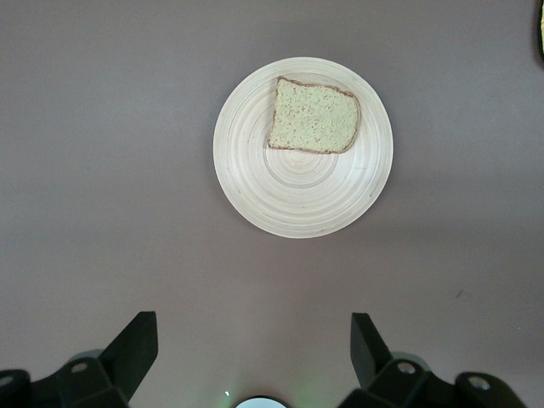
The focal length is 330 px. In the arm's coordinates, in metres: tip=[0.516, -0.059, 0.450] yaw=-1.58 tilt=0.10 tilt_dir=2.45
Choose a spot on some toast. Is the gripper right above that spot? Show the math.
Toast: pixel (313, 116)
Spot straight below the gripper: (284, 201)
Error right in the image ≈ 0.050 m
Error up in the image ≈ 0.146 m
Image right, in the arm's axes = (cos(yaw), sin(yaw)) = (cos(-1.58), sin(-1.58)) = (-0.009, -1.000)
Image up, in the arm's axes = (-sin(yaw), cos(yaw)) = (1.000, -0.009)
Move = error right × image right + error up × image up = 0.050 × (-0.009, -1.000) + 0.146 × (1.000, -0.009) = (0.146, -0.051) m
New position = tip + move = (0.516, -0.059) + (0.146, -0.051) = (0.662, -0.110) m
Distance to move = √(0.146² + (-0.051)²) = 0.155 m
Lined up (within 0.02 m)? 0.155 ≥ 0.02, so no
